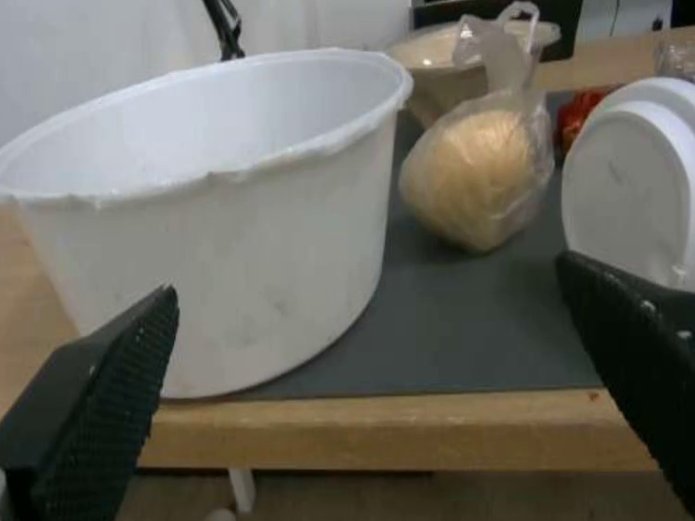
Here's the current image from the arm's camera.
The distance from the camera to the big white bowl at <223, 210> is 172 millimeters.
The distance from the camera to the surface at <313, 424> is 217 millimeters.
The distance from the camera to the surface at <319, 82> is 344 millimeters.
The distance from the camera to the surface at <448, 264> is 287 millimeters.
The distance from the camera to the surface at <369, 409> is 215 millimeters.
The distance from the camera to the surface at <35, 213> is 177 millimeters.
